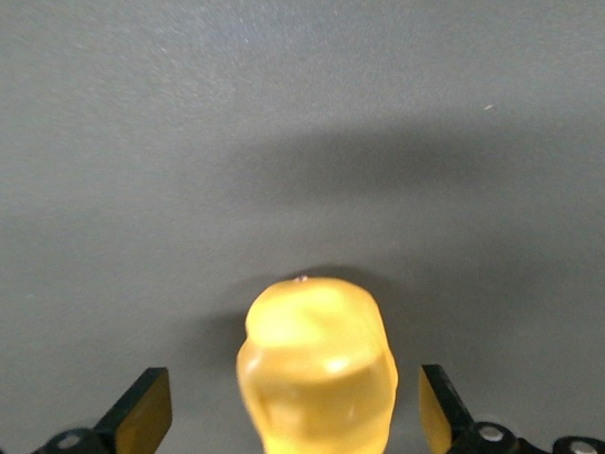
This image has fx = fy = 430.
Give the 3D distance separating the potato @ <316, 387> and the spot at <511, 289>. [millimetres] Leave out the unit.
103
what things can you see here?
a lumpy yellow object, a grey surface, two gripper fingers
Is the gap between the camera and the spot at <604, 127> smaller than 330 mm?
yes
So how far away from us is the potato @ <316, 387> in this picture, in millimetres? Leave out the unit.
148
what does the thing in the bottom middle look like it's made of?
it looks like smooth, shiny plastic.
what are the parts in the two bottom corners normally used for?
grabbing and holding things
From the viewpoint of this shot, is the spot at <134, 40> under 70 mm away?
no
